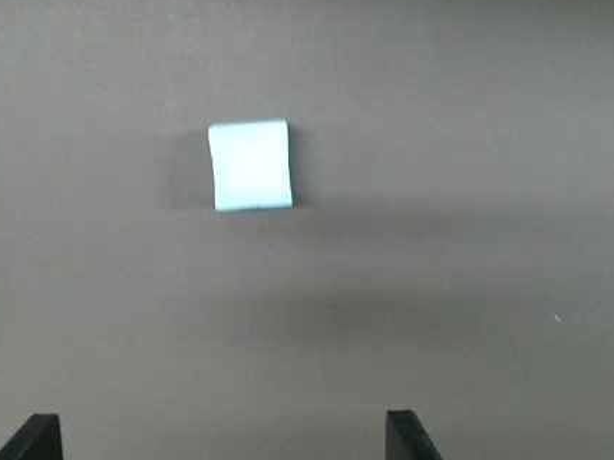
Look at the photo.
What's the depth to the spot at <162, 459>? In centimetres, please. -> The depth is 51.2cm.
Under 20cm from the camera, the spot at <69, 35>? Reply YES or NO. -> NO
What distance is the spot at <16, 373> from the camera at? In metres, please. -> About 0.482m.
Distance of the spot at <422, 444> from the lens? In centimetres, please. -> Roughly 13.1cm.
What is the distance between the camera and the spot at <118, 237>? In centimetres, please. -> Looks like 46.2cm.
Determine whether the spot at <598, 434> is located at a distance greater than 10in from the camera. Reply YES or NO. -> YES
